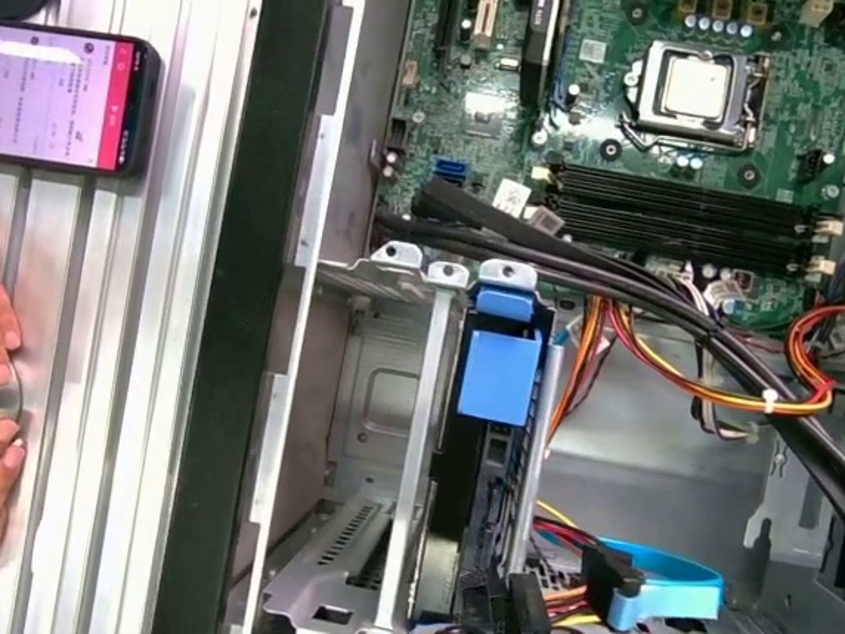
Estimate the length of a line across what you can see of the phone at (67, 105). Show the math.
True span ~ 7.9 cm
Edges: (59, 169), (78, 30)
Apparent span = sqrt((78 - 59)**2 + (169 - 30)**2) = 140 px
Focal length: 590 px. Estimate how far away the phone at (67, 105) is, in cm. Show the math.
Depth = focal length * true span / apparent span = 590 * 7.9 / 140 = 33.3 cm
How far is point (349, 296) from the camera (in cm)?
31.2
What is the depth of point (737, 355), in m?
0.246
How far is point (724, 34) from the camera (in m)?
0.308
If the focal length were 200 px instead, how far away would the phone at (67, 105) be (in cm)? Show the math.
Depth = focal length * true span / apparent span = 200 * 7.9 / 140 = 11.3 cm
